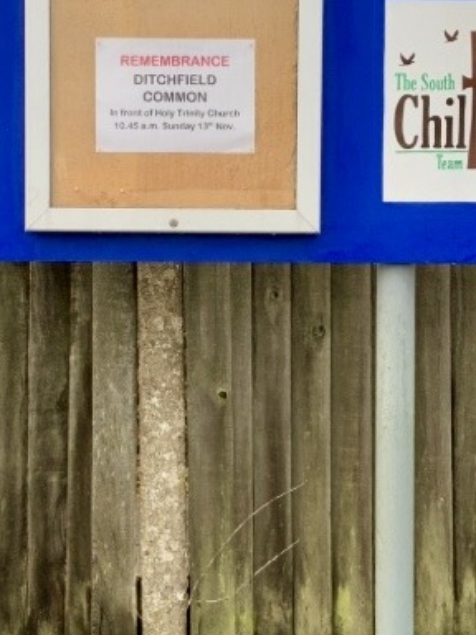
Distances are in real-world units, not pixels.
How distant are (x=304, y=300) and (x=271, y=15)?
3.67ft

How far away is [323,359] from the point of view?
3.58 m

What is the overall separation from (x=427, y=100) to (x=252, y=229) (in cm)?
64

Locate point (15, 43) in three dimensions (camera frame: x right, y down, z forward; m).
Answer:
(-0.64, -0.79, 2.76)

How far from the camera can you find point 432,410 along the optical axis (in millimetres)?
3670

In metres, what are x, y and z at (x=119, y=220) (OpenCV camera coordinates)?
(-0.35, -0.28, 2.83)

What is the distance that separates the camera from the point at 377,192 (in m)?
2.93

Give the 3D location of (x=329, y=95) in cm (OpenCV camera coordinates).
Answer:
(27, -66, 287)

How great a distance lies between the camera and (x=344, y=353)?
142 inches

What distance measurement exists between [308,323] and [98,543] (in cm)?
109

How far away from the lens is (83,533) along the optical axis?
353 cm

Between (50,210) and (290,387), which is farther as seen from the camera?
(290,387)

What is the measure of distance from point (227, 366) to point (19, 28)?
141 cm

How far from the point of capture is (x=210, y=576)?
3.59m

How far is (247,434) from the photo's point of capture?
11.7 ft

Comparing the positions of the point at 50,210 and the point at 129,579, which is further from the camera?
the point at 129,579

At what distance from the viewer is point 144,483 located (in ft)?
11.4

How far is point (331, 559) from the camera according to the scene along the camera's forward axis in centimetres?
364

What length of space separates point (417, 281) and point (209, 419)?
3.01 ft

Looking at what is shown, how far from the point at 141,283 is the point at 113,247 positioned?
0.56 m

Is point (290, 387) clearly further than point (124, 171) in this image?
Yes
